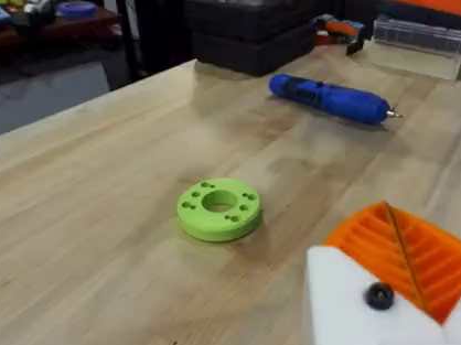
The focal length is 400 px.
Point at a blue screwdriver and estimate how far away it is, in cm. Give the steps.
Position in the image: (332, 98)
Edge pixels: (327, 112), (334, 84)
Size in the image = √((334 - 327)² + (112 - 84)²) = 29 px
Physical size ≈ 4.4 cm
Distance = focal length × physical size / size in the image = 400 × 4.4 / 29 = 60.7 cm
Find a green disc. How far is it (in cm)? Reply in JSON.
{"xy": [220, 207], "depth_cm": 44.9}
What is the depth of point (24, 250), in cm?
38.9
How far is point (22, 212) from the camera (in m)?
0.434
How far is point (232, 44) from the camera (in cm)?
74.7
